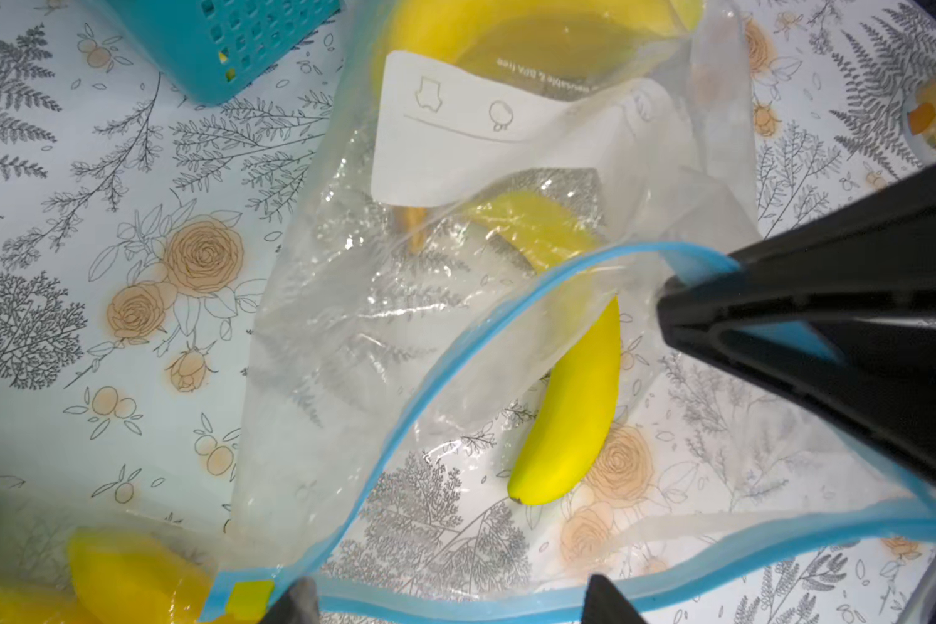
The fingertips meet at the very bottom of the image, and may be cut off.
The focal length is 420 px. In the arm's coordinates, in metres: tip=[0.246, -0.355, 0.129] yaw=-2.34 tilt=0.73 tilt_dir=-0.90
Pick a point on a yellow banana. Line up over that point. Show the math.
Yellow banana: at (577, 418)
Where the gripper would land: (417, 532)
Error right in the image ≈ 0.072 m
Error up in the image ≈ 0.049 m
Image right, in the arm's axes = (cos(yaw), sin(yaw)) = (cos(-2.34), sin(-2.34)) = (-0.696, -0.718)
Image up, in the arm's axes = (-sin(yaw), cos(yaw)) = (0.718, -0.696)
Move = error right · image right + error up · image up = 0.072 · (-0.696, -0.718) + 0.049 · (0.718, -0.696) = (-0.015, -0.086) m
Goal = tip + move = (0.246, -0.355) + (-0.015, -0.086) = (0.231, -0.441) m
Length of the move = √((-0.015)² + (-0.086)²) = 0.087 m
Lined up before the move (within 0.02 m)? 0.087 ≥ 0.02, so no
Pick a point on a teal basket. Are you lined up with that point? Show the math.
Teal basket: at (213, 32)
Where the gripper would land: (417, 532)
Error right in the image ≈ -0.100 m
Error up in the image ≈ 0.212 m
Image right, in the arm's axes = (cos(yaw), sin(yaw)) = (cos(-2.34), sin(-2.34)) = (-0.696, -0.718)
Image up, in the arm's axes = (-sin(yaw), cos(yaw)) = (0.718, -0.696)
Move = error right · image right + error up · image up = -0.100 · (-0.696, -0.718) + 0.212 · (0.718, -0.696) = (0.222, -0.076) m
Goal = tip + move = (0.246, -0.355) + (0.222, -0.076) = (0.468, -0.431) m
Length of the move = √(0.222² + (-0.076)²) = 0.235 m
Lined up (within 0.02 m)? 0.235 ≥ 0.02, so no
